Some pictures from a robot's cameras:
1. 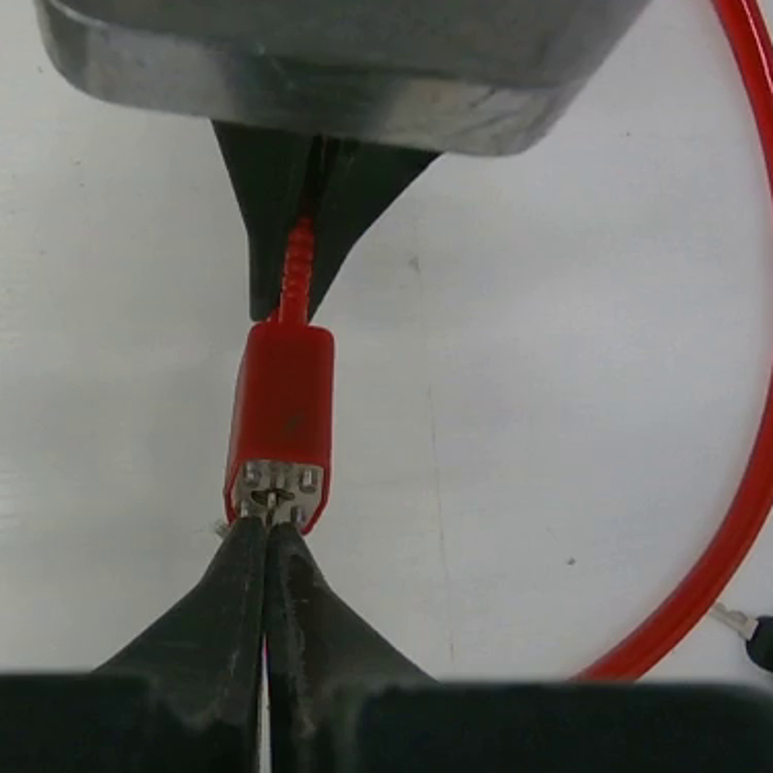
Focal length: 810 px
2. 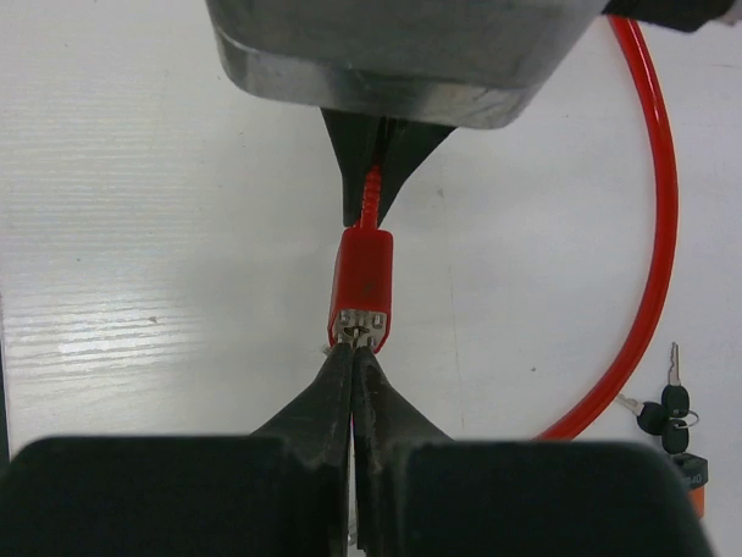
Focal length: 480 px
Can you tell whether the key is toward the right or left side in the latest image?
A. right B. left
A
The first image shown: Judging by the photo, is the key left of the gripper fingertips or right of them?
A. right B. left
A
